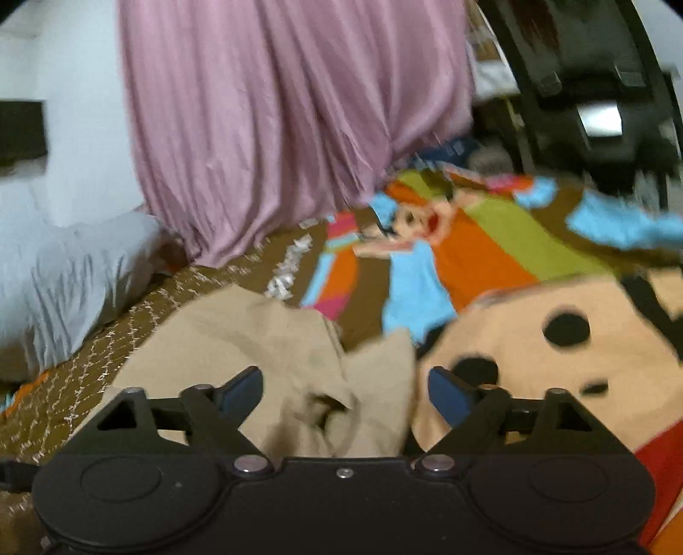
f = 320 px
Which is farther away in this picture, the point at (115, 109) or the point at (511, 496)? Answer: point at (115, 109)
I want the one farther from the camera, the point at (363, 128) or the point at (201, 132). Answer: point at (363, 128)
how far away is the point at (187, 224) from the camera in this shot
(in centimeters) Just the number. Answer: 132.7
The point at (149, 206) vs the point at (296, 101), which is nearer the lens? Answer: point at (296, 101)
